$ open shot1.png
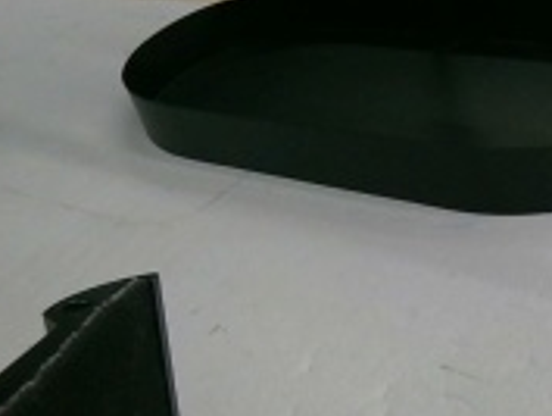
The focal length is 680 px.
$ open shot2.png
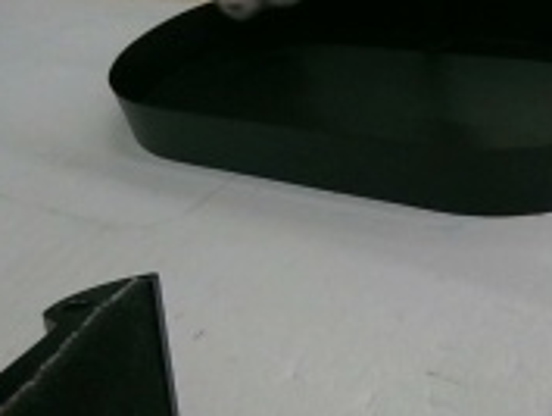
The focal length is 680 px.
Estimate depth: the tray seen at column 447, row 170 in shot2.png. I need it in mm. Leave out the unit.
246
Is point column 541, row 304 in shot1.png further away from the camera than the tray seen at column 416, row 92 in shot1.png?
No.
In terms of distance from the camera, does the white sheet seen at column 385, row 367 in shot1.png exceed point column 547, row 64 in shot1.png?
No.
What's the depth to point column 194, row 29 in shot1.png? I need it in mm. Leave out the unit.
438
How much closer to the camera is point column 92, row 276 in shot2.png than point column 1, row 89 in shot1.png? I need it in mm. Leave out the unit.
211
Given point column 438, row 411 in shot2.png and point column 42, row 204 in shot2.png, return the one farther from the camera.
point column 42, row 204 in shot2.png
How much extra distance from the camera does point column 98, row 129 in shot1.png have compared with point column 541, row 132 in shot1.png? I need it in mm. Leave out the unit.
119
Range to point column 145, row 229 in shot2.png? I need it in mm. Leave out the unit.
306
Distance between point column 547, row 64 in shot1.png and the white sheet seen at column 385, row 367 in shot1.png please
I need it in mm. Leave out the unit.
212
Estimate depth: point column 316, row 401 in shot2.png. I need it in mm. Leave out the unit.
200
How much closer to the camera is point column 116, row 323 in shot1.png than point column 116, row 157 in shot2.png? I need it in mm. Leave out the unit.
287
